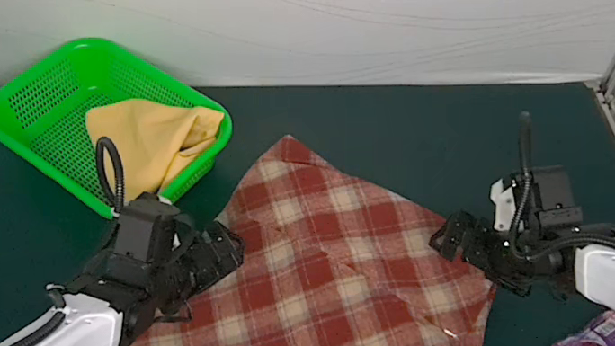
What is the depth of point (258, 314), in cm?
94.7
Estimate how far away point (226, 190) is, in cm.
108.1
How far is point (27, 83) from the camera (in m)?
1.137
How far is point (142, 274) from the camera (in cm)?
70.2
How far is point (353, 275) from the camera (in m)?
0.971
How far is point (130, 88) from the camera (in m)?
1.191
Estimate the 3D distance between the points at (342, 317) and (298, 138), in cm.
32.9
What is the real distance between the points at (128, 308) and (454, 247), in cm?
43.9
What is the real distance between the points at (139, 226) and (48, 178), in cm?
35.5
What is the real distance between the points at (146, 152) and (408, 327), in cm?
48.0
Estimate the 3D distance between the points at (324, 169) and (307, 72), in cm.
23.3
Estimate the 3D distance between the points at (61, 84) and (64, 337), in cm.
71.8
